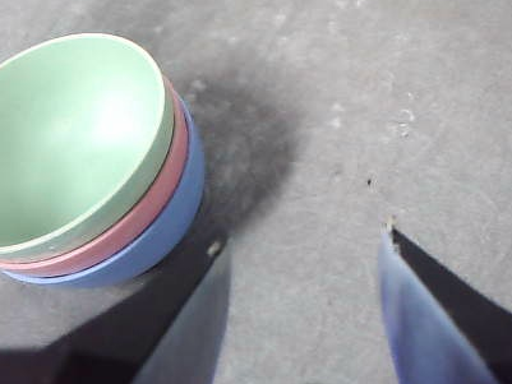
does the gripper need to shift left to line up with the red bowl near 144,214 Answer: yes
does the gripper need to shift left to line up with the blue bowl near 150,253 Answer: yes
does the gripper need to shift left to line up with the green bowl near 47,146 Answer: yes
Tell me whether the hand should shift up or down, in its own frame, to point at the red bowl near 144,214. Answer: It's down.
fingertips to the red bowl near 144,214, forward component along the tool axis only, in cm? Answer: I'd say 16.4 cm.
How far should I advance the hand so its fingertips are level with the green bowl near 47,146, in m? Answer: Roughly 0.254 m ahead of the tips.
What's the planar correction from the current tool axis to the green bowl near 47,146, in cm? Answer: Shift 17.9 cm left and 8.3 cm down.
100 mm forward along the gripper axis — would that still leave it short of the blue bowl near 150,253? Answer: yes
